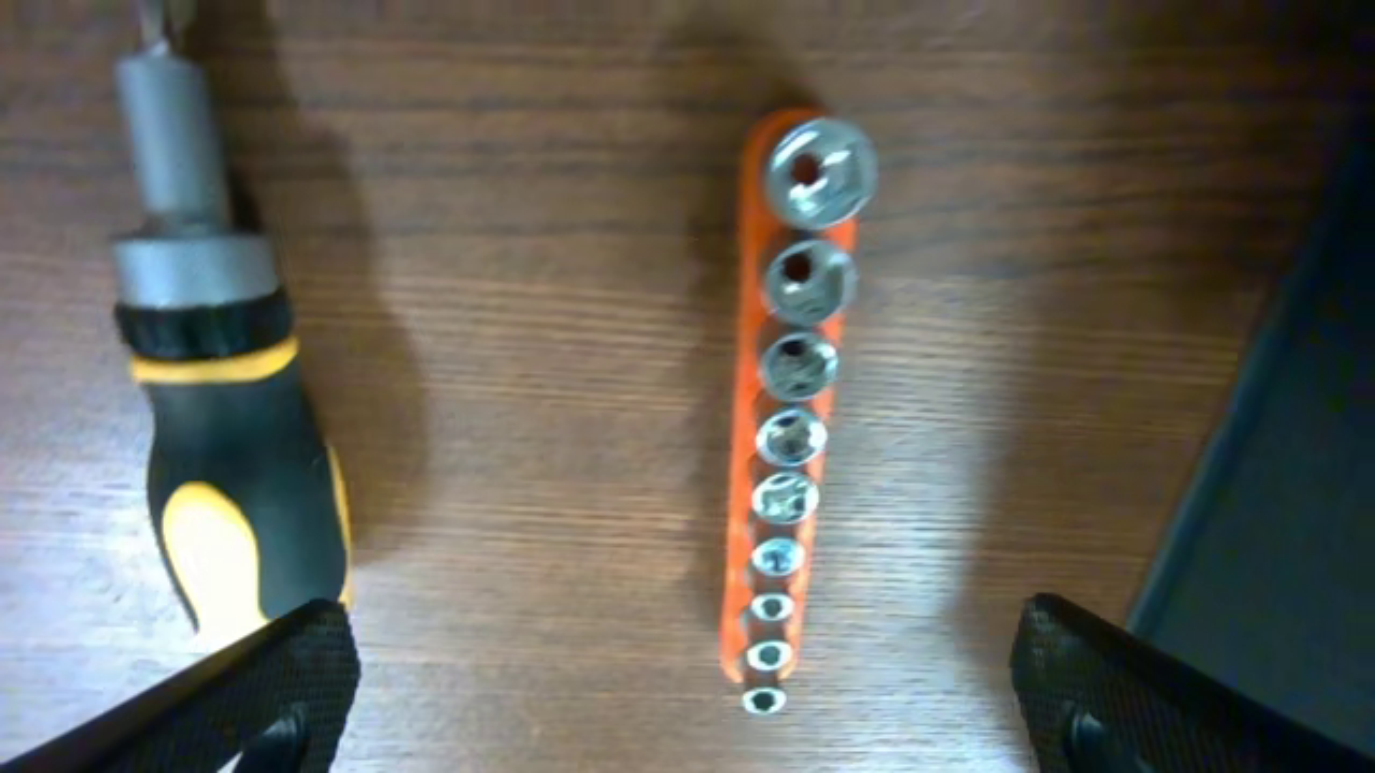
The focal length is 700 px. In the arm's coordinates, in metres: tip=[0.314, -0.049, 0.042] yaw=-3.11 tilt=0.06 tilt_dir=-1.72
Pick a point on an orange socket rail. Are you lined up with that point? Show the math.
Orange socket rail: at (793, 409)
Spot straight below the gripper: (682, 451)
Offset right in the picture ≈ 0.019 m
Offset up in the picture ≈ 0.018 m
Picture right, in the arm's axes = (cos(yaw), sin(yaw)) = (cos(-3.11), sin(-3.11)) = (-1.000, -0.032)
Picture up, in the arm's axes = (-sin(yaw), cos(yaw)) = (0.032, -1.000)
Move = offset right × picture right + offset up × picture up = 0.019 × (-1.000, -0.032) + 0.018 × (0.032, -1.000) = (-0.018, -0.019) m
Goal = tip + move = (0.314, -0.049) + (-0.018, -0.019) = (0.296, -0.068) m
Length of the move = √((-0.018)² + (-0.019)²) = 0.026 m
Lined up (within 0.02 m)? 0.026 ≥ 0.02, so no
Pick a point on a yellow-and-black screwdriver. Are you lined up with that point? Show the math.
Yellow-and-black screwdriver: at (226, 409)
Spot straight below the gripper: (682, 451)
Offset right in the picture ≈ -0.074 m
Offset up in the picture ≈ 0.020 m
Picture right, in the arm's axes = (cos(yaw), sin(yaw)) = (cos(-3.11), sin(-3.11)) = (-1.000, -0.032)
Picture up, in the arm's axes = (-sin(yaw), cos(yaw)) = (0.032, -1.000)
Move = offset right × picture right + offset up × picture up = -0.074 × (-1.000, -0.032) + 0.020 × (0.032, -1.000) = (0.075, -0.018) m
Goal = tip + move = (0.314, -0.049) + (0.075, -0.018) = (0.389, -0.067) m
Length of the move = √(0.075² + (-0.018)²) = 0.077 m
Lined up (within 0.02 m)? 0.077 ≥ 0.02, so no
